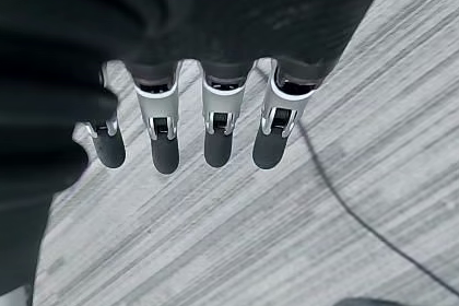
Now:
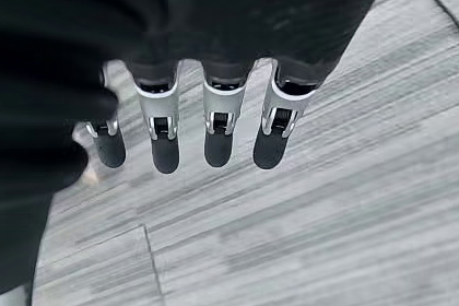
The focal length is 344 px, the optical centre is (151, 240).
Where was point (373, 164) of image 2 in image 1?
[225, 219]
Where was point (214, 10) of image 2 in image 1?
on the gripper
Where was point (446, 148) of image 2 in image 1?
[276, 193]
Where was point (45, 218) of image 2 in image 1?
on the gripper
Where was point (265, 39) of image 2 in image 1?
on the gripper
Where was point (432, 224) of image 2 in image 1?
[280, 263]
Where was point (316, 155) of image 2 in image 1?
[181, 219]
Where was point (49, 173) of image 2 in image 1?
on the gripper
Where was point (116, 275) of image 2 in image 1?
out of view
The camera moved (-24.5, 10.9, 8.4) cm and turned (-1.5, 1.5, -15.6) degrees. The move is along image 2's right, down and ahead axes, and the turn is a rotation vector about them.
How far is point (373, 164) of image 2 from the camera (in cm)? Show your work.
Match in image 1: (225, 219)
Lens distortion: small
With the camera's turn undone = (225, 219) rotated by (1.5, -1.5, 15.6) degrees = (220, 230)
Shift in x = 220 - 373 = -153 px
Pixels from centre = 220 - 151 = 69 px
Depth = (focal length × move right - pixels from centre × move ahead) / shift = (344 × (-24.5) - 69 × 8.4) / (-153) = (-8428 - 579.6) / (-153) = -9007.6 / (-153) = 58.9 cm
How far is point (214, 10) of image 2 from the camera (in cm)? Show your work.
Match in image 1: it moves with the camera, so can't triangulate
Estimated depth ≈ 6.2 cm
